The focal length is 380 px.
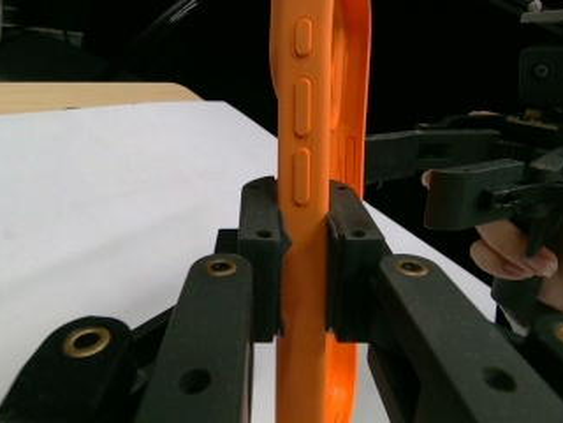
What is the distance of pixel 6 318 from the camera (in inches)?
8.34

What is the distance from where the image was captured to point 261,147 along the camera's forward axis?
55.9cm

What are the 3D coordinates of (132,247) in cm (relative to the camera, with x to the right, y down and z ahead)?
(-11.7, 2.8, 29.7)

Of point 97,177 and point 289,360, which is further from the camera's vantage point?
point 97,177

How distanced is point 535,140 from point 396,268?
16.9 cm

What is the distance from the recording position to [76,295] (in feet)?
0.798

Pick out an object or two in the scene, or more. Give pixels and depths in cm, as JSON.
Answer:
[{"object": "orange phone case", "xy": [319, 115], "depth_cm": 8.5}]

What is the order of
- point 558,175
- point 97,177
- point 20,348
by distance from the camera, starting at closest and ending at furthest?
point 558,175 < point 20,348 < point 97,177

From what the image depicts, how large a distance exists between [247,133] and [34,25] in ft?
6.468

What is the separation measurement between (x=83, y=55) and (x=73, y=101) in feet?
2.275

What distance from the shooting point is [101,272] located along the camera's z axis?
0.265 meters

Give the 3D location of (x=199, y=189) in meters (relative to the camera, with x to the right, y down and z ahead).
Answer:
(-0.087, -0.023, 0.401)

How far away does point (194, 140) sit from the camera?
0.480 metres

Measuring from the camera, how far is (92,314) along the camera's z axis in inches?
9.38

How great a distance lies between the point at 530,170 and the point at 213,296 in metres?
0.158

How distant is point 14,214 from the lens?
0.884ft

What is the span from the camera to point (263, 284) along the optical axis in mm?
81

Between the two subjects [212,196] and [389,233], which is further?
[389,233]
